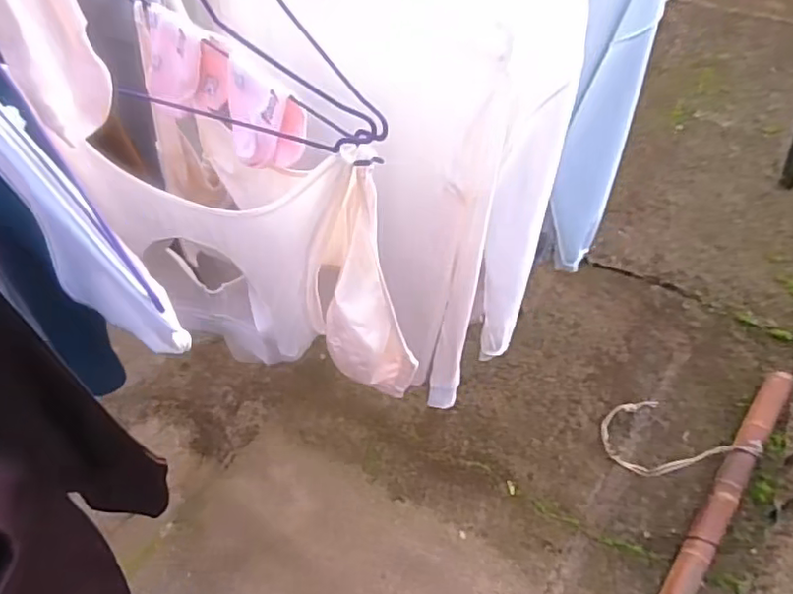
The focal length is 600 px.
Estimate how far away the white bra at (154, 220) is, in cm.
67.6
